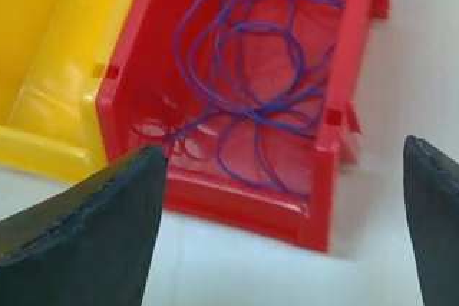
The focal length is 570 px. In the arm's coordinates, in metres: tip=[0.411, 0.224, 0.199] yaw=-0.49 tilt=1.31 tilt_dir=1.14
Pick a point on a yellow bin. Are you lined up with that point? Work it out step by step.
Yellow bin: at (10, 55)
Where the gripper would land if it went straight down: (365, 247)
Error right in the image ≈ -0.217 m
Error up in the image ≈ 0.124 m
Image right, in the arm's axes = (cos(yaw), sin(yaw)) = (cos(-0.49), sin(-0.49)) = (0.882, -0.471)
Image up, in the arm's axes = (-sin(yaw), cos(yaw)) = (0.471, 0.882)
Move = error right · image right + error up · image up = -0.217 · (0.882, -0.471) + 0.124 · (0.471, 0.882) = (-0.133, 0.212) m
New position = tip + move = (0.411, 0.224) + (-0.133, 0.212) = (0.278, 0.436) m
Distance to move = √((-0.133)² + 0.212²) = 0.250 m
Lined up (within 0.02 m)? 0.250 ≥ 0.02, so no
